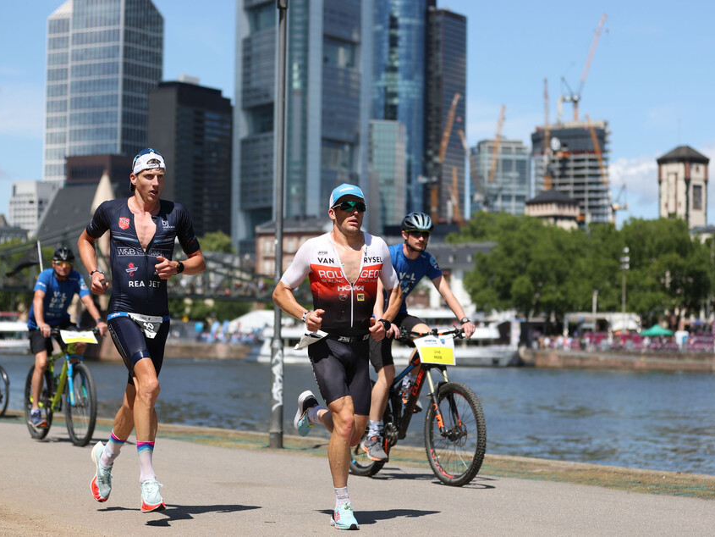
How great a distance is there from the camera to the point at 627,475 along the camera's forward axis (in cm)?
1023

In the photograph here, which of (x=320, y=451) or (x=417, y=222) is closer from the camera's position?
(x=417, y=222)

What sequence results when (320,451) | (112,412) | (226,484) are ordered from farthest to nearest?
(112,412) → (320,451) → (226,484)

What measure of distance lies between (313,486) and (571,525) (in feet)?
8.32

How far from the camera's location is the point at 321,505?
7706 millimetres

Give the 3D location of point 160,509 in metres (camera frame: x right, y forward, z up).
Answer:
(-1.22, 7.05, -1.49)

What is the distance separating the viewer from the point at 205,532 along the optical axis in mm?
6408

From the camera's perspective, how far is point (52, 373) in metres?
12.6

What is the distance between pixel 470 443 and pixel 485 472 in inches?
63.5

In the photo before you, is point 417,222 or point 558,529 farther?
point 417,222

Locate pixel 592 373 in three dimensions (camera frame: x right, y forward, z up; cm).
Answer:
(1457, 7054, -653)

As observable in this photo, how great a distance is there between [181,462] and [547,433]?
57.1 ft

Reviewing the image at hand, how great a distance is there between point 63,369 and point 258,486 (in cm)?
428

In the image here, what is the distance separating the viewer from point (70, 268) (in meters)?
12.3

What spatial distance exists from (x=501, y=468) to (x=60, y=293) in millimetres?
5102

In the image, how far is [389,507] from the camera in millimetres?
7735

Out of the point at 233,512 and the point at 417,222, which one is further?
the point at 417,222

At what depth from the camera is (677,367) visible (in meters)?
74.0

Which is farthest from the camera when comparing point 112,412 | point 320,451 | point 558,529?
point 112,412

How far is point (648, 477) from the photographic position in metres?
10.1

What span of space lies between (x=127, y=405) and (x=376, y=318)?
1715 millimetres

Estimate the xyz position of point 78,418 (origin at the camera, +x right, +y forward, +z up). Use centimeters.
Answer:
(-294, 1196, -158)

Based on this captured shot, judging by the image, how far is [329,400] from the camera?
6.94 meters
